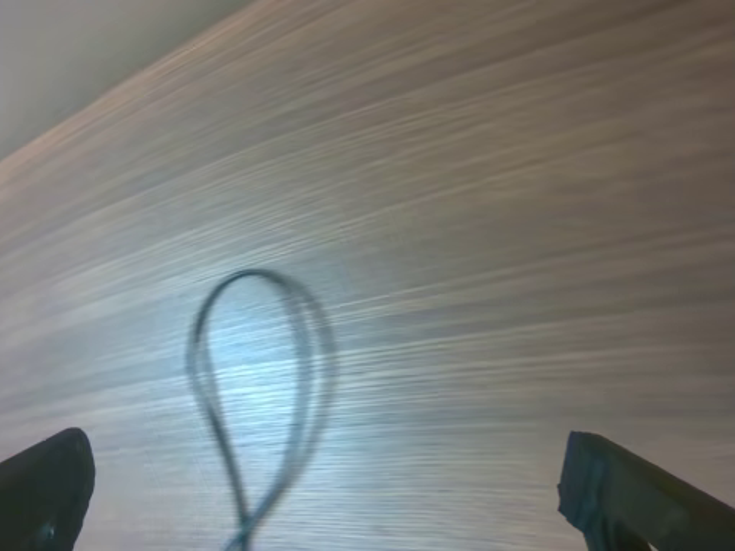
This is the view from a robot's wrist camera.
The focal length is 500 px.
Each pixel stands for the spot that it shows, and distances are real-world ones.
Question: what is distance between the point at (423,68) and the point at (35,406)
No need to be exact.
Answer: 37 centimeters

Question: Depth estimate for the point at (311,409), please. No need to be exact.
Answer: 26 centimeters

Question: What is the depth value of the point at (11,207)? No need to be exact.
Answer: 41 centimeters

